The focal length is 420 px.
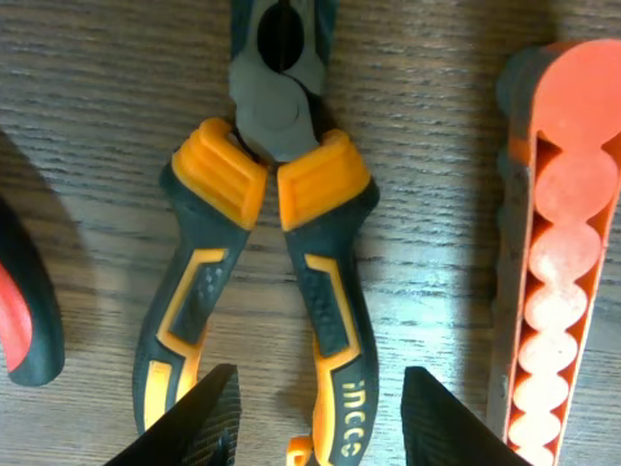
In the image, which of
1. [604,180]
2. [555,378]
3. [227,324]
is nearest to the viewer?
[604,180]

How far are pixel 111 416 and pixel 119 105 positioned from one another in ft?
0.321

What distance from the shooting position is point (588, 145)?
0.073 m

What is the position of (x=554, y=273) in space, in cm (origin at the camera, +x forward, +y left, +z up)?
(8.5, -5.0, -0.8)

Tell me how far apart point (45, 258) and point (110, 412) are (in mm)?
56

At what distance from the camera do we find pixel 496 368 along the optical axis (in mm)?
105

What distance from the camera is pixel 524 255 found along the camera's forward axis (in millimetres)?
83

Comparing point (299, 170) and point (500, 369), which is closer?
point (299, 170)

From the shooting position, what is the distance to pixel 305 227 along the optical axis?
8.2 centimetres

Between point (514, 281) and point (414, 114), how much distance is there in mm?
42

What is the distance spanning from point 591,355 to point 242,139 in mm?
116

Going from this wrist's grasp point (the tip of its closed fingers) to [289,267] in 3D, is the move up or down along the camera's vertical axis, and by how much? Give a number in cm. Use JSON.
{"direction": "up", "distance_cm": 2.6}

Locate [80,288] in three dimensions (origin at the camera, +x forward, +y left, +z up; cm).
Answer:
(11.3, 6.2, -1.5)

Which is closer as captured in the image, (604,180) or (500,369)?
(604,180)

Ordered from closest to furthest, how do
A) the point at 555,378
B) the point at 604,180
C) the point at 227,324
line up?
the point at 604,180 < the point at 555,378 < the point at 227,324

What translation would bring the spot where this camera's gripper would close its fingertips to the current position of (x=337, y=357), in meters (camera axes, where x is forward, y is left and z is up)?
(0.001, -0.005, 0.006)

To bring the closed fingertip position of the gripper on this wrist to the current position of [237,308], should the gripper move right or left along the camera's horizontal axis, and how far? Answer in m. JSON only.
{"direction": "left", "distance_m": 0.021}

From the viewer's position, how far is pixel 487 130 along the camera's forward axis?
94 mm

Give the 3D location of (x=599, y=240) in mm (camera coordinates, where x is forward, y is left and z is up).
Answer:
(81, -57, -1)

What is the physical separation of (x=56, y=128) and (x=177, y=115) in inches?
1.14

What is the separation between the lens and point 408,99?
0.092 meters

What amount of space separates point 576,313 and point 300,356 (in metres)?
0.071

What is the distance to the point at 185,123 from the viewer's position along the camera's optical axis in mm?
94

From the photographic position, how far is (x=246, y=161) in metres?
0.080

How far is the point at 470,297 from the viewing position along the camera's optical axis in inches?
4.42

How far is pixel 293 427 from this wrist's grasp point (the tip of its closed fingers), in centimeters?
4.9

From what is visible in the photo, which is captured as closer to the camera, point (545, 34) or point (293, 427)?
point (545, 34)
